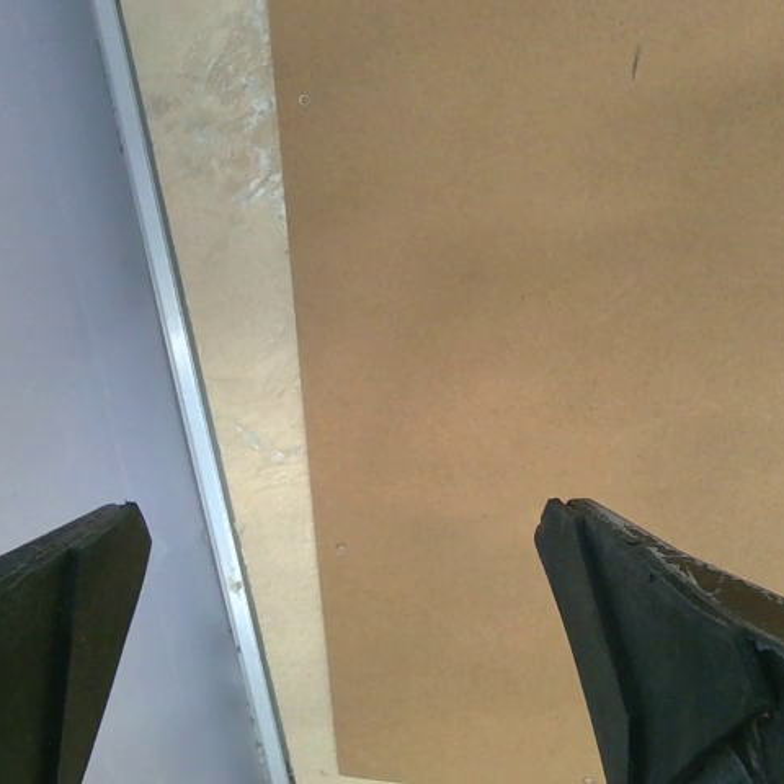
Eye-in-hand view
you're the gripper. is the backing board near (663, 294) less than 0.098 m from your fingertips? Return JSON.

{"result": false}

